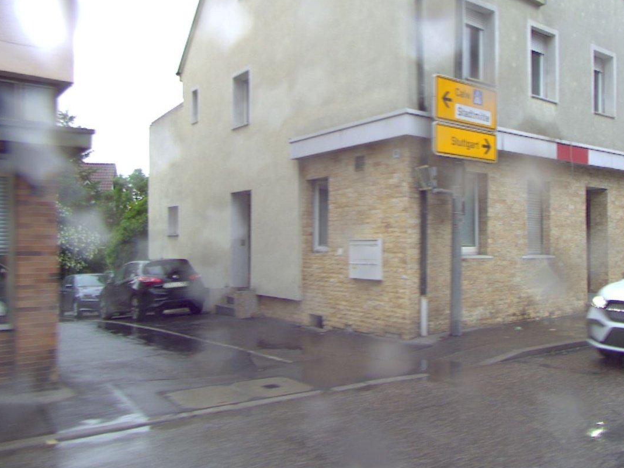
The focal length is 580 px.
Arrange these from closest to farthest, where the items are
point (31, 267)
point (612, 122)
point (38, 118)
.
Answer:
1. point (38, 118)
2. point (31, 267)
3. point (612, 122)

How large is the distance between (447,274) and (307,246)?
3.22 m

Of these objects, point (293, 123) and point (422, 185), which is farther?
point (293, 123)

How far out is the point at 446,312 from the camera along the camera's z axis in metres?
9.82

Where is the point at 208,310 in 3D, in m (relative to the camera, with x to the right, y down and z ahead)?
(-2.52, 1.80, 14.04)

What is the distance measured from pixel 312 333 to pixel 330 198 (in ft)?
8.76

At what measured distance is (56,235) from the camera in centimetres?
632

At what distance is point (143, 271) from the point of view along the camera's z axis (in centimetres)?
1424

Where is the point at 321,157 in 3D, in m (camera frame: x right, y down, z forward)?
(0.18, -1.45, 11.32)

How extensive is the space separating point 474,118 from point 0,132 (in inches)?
272

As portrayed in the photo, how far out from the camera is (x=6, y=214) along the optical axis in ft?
20.1

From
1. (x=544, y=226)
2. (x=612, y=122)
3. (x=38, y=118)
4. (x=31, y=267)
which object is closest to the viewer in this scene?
(x=38, y=118)

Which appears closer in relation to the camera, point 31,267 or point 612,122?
point 31,267

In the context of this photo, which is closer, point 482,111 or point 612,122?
point 482,111

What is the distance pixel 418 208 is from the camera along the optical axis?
9.58 m

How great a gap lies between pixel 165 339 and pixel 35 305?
27.5ft

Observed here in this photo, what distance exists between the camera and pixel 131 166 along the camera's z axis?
23.4 meters

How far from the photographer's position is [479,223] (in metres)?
10.7

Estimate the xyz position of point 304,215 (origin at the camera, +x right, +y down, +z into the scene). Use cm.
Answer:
(-14, -37, 1191)

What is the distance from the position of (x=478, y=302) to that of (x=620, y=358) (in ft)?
10.4

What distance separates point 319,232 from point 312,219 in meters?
0.30

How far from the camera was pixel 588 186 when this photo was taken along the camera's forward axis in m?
13.6

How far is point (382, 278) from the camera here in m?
9.81
